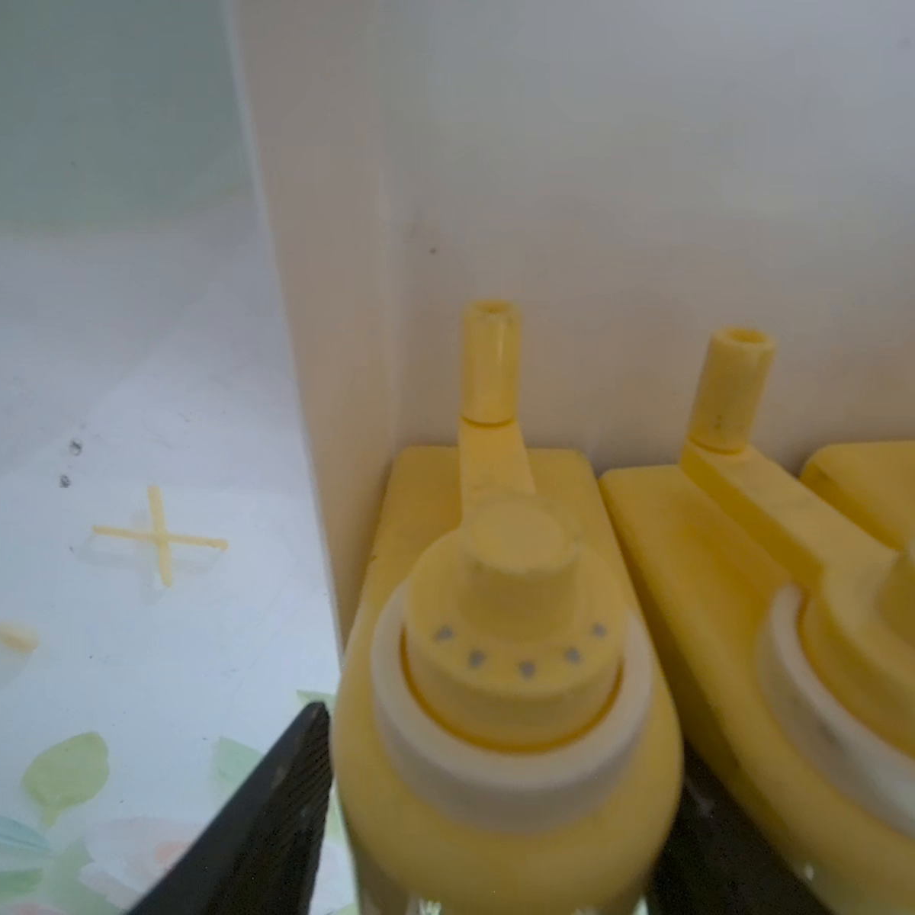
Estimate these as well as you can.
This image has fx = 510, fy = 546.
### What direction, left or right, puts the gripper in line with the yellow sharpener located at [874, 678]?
Right

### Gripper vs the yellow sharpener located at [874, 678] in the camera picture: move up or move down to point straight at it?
Up

